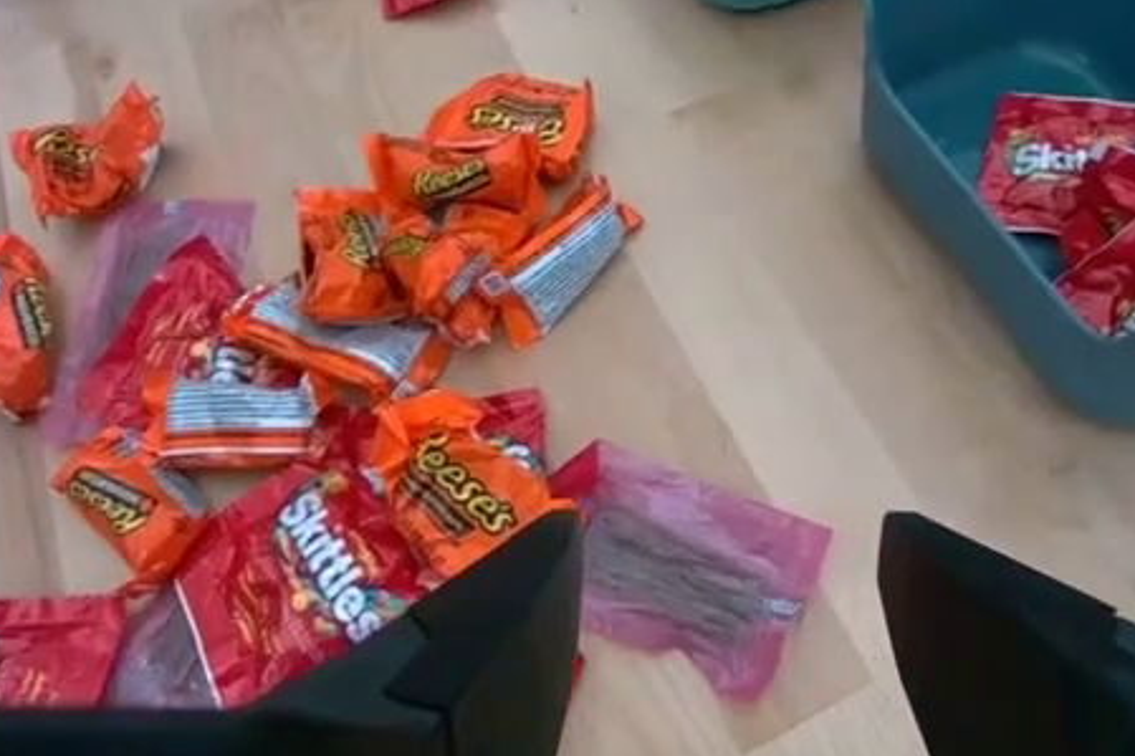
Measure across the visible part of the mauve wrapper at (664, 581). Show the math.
Real size ≈ 6.1 cm
Edge pixels: (638, 649), (703, 482)
Size in pixels = √((703 - 638)² + (649 - 482)²) = 179 px
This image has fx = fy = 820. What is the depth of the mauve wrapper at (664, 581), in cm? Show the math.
Distance = focal length · real size / size in pixels = 820 · 6.1 / 179 = 27.9 cm
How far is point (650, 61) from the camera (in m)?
0.387
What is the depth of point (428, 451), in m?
0.262
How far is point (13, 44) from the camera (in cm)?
40.3
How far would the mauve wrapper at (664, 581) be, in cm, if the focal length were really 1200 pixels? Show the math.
Distance = focal length · real size / size in pixels = 1200 · 6.1 / 179 = 40.9 cm
